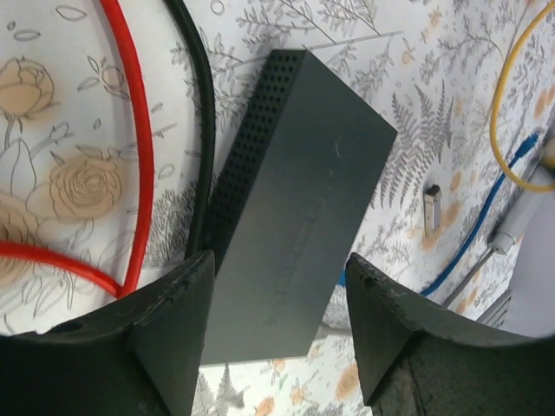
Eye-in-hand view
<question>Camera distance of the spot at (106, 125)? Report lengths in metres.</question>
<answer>0.145</answer>
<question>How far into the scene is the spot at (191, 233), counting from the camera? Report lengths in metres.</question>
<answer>0.176</answer>
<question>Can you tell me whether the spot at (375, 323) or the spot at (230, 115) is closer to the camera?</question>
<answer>spot at (375, 323)</answer>
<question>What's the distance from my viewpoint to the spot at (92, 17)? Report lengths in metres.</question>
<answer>0.132</answer>
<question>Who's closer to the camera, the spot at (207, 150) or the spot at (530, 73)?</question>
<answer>spot at (207, 150)</answer>
